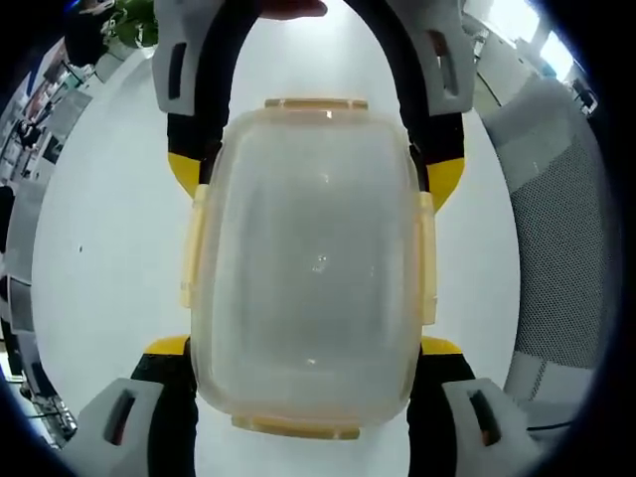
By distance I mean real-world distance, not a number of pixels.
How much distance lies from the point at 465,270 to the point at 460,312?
37mm

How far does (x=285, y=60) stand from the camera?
0.723 ft

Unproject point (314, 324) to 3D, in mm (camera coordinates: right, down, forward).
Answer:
(1, 53, 126)

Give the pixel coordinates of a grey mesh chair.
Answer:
(556,219)

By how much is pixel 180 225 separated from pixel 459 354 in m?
0.228

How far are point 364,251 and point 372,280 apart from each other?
20mm

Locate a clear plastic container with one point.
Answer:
[310, 263]

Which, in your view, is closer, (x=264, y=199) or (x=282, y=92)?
(x=264, y=199)

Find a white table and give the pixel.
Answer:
(99, 229)

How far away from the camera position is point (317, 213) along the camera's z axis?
0.145 metres

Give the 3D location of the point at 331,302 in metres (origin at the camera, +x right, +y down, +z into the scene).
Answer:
(0.012, 0.039, 0.130)

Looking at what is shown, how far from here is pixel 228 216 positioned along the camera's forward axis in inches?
5.36

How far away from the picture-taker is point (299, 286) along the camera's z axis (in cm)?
13.3

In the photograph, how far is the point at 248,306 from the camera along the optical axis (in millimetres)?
128

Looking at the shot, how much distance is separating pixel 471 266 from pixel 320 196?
149 mm

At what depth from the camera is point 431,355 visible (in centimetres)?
7.5

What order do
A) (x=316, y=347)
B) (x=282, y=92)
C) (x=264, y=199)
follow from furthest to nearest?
1. (x=282, y=92)
2. (x=264, y=199)
3. (x=316, y=347)

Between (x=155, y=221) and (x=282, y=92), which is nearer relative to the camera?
(x=155, y=221)

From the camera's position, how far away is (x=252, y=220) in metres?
0.141

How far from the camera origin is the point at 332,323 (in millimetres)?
126
